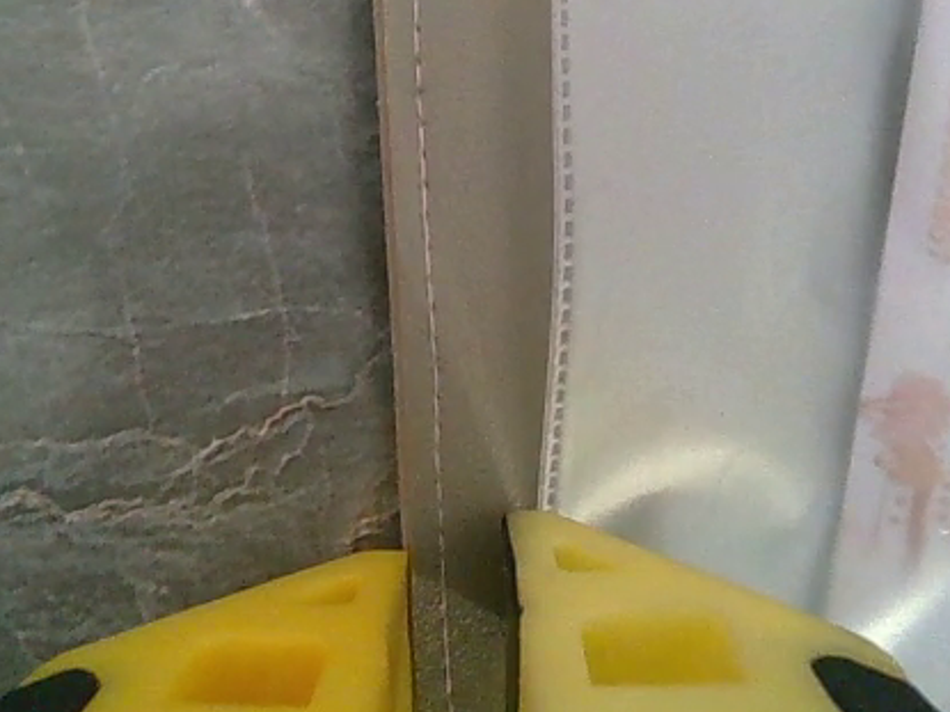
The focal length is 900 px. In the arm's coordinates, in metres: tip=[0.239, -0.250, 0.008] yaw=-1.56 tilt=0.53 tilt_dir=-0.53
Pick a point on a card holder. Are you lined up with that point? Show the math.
Card holder: pixel (465, 252)
Going straight down, the gripper lands at: (453, 564)
Gap right in the image ~ 0.001 m
Gap up in the image ~ 0.033 m
Image right, in the arm's axes = (cos(yaw), sin(yaw)) = (cos(-1.56), sin(-1.56)) = (0.011, -1.000)
Image up, in the arm's axes = (-sin(yaw), cos(yaw)) = (1.000, 0.011)
Move = gap right * image right + gap up * image up = 0.001 * (0.011, -1.000) + 0.033 * (1.000, 0.011) = (0.033, -0.001) m
Goal = tip + move = (0.239, -0.250) + (0.033, -0.001) = (0.272, -0.251) m
Length of the move = sqrt(0.033**2 + (-0.001)**2) = 0.033 m
Lined up (within 0.02 m)? 0.033 >= 0.02, so no
